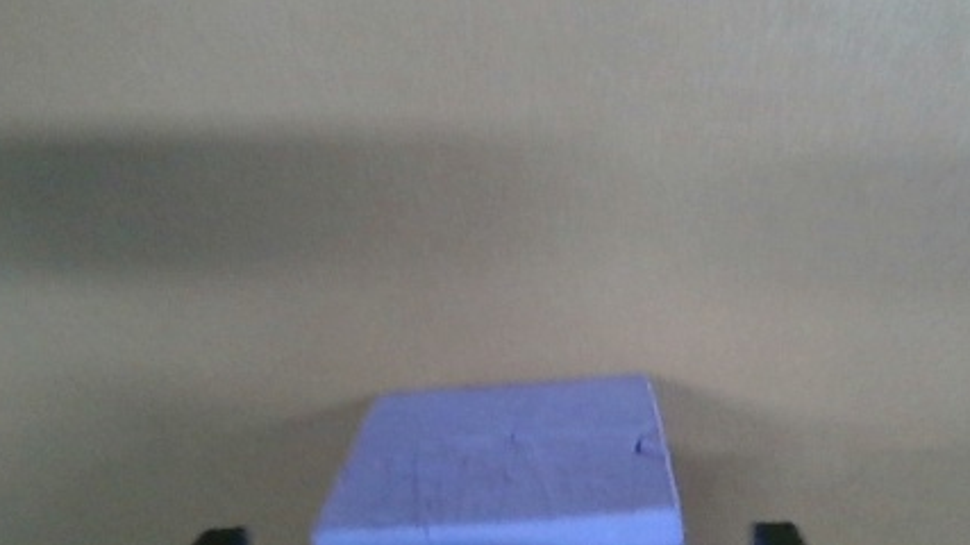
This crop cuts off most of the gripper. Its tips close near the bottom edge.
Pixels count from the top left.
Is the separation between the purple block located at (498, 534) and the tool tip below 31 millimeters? Nope
